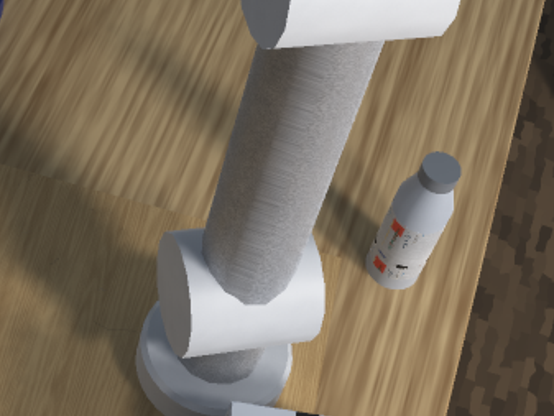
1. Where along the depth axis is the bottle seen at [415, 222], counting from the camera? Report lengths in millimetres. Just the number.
1079
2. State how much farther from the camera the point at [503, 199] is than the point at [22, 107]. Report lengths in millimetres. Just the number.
982
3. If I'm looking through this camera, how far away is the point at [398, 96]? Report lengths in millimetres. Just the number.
1277
